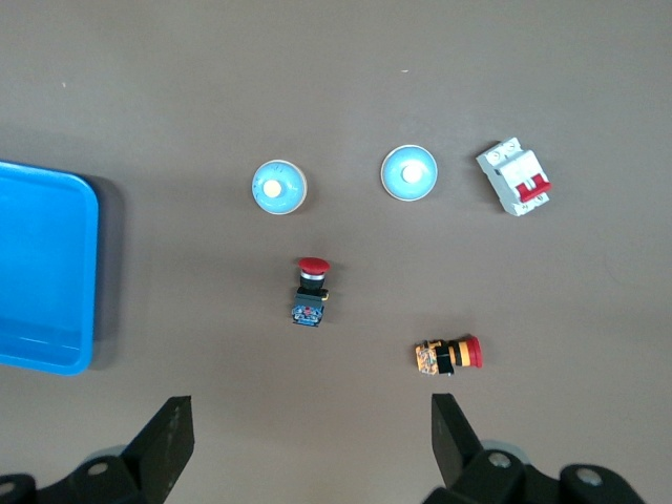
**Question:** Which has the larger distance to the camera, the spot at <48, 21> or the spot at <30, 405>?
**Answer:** the spot at <30, 405>

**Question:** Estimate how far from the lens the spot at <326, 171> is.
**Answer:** 48.3 centimetres

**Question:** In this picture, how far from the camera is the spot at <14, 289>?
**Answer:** 53.8 centimetres

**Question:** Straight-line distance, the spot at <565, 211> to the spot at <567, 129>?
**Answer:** 9.2 centimetres

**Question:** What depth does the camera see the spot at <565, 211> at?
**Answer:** 47.1 centimetres

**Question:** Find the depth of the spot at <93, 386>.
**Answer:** 56.3 centimetres

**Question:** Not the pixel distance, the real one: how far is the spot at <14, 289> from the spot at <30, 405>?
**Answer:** 17.5 centimetres

